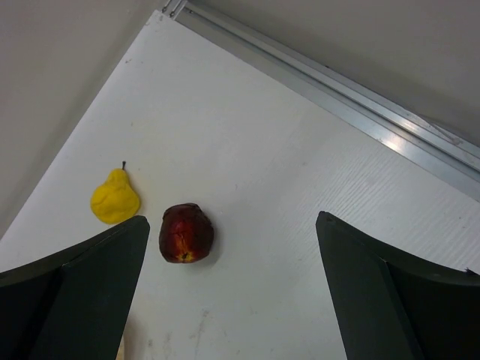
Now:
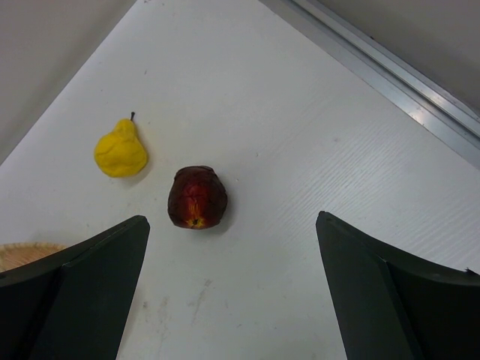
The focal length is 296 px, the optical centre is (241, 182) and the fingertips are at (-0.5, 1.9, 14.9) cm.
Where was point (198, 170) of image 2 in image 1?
[182, 208]
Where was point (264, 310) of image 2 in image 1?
[260, 333]
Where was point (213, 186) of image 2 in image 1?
[198, 220]
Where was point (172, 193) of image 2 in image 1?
[162, 232]
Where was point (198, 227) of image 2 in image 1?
[189, 261]
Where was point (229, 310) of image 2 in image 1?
[228, 337]
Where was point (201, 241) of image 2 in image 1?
[194, 274]
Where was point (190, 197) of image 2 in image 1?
[177, 234]
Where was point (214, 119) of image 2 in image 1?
[195, 160]
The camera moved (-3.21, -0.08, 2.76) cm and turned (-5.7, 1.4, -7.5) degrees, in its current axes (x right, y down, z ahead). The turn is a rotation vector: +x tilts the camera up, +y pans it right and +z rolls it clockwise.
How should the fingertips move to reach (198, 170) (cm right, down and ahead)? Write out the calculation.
Match in image 1: (182, 208)
Lens distortion: small
Corrected for the turn = (182, 208) rotated by (5.7, -1.4, 7.5) degrees = (174, 170)
Parallax in x = 174 - 198 = -24 px
Pixels from centre = 174 - 241 = -67 px
Depth = (focal length * move right - pixels from centre * move ahead) / parallax = (296 * (-3.21) - (-67) * 2.76) / (-24) = (-950.16 - (-184.92)) / (-24) = -765.24 / (-24) = 31.9 cm
Right of the camera = (x - centre x) * depth / focal length = (198 - 241) * 31.9 / 296 = -4.6 cm
Down from the camera = (y - centre y) * depth / focal length = (170 - 182) * 31.9 / 296 = -1.3 cm
Offset = (right, down, depth) - fingertips = (-4.6, -1.3, 31.9) - (-0.5, 1.9, 14.9) = (-4.1, -3.2, 17.0) cm
Is that point where the fingertips would close? no
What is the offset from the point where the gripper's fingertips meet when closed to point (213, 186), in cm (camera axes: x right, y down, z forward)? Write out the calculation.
Match in image 1: (198, 220)
Lens distortion: small
Corrected for the turn = (198, 220) rotated by (5.7, -1.4, 7.5) degrees = (188, 184)
Parallax in x = 188 - 213 = -25 px
Pixels from centre = 188 - 241 = -53 px
Depth = (focal length * move right - pixels from centre * move ahead) / parallax = (296 * (-3.21) - (-53) * 2.76) / (-25) = (-950.16 - (-146.28)) / (-25) = -803.88 / (-25) = 32.2 cm
Right of the camera = (x - centre x) * depth / focal length = (213 - 241) * 32.2 / 296 = -3.0 cm
Down from the camera = (y - centre y) * depth / focal length = (186 - 182) * 32.2 / 296 = 0.4 cm
Offset = (right, down, depth) - fingertips = (-3.0, 0.4, 32.2) - (-0.5, 1.9, 14.9) = (-2.5, -1.5, 17.3) cm
Is that point where the fingertips would close? no
